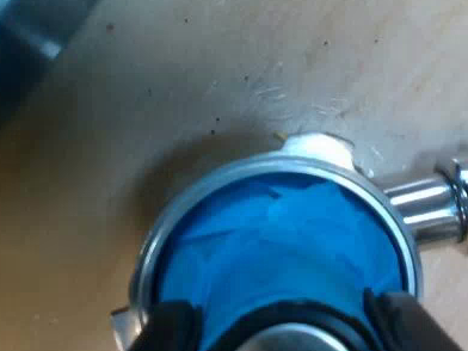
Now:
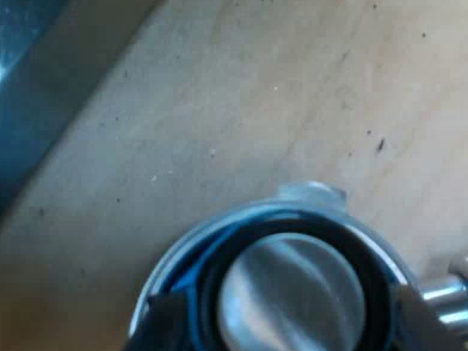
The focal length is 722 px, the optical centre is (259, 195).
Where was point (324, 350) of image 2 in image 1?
moved
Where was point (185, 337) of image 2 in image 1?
on the gripper
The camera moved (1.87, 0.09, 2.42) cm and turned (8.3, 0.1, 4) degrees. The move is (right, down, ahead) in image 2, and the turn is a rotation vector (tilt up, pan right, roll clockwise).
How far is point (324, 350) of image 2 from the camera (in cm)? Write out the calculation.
In image 1: it moved, so can't triangulate
Depth by eye ≈ 8.6 cm
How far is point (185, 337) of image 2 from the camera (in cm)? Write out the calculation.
In image 1: it moves with the camera, so can't triangulate
Depth by eye ≈ 9.1 cm
